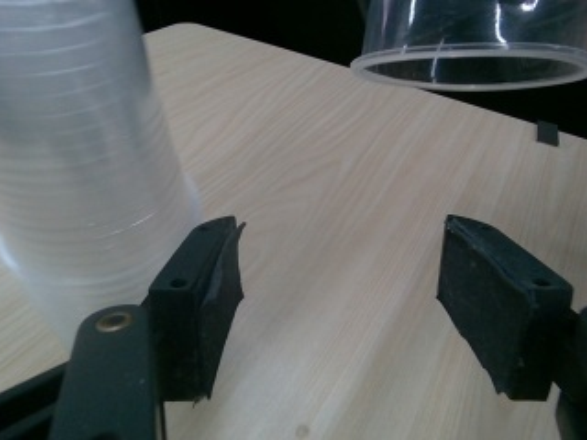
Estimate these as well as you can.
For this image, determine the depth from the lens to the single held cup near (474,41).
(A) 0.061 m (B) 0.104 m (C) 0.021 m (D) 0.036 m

(B) 0.104 m

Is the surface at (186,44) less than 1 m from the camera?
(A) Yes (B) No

(A) Yes

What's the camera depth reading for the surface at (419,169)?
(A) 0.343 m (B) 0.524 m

(A) 0.343 m

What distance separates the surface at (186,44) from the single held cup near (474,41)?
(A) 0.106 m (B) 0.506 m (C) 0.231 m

(B) 0.506 m

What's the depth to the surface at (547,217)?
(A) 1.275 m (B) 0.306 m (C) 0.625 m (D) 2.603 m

(B) 0.306 m

